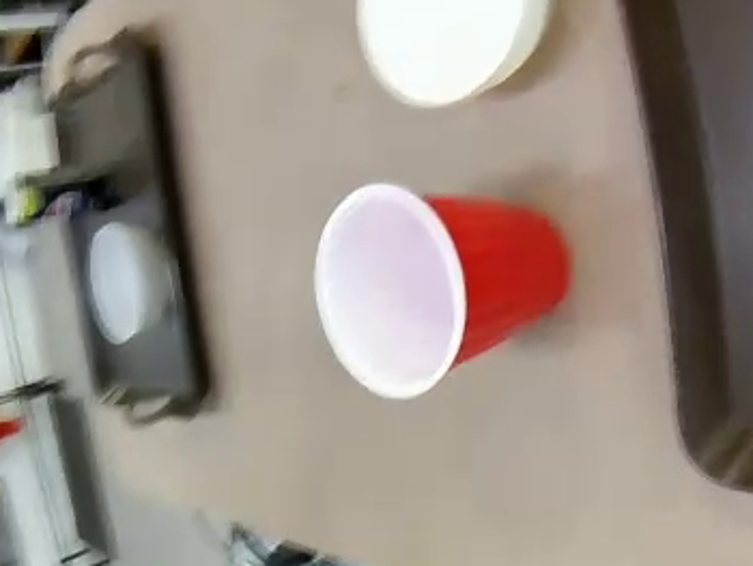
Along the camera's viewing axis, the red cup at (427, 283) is 406mm out.
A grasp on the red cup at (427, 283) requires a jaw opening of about 118mm.
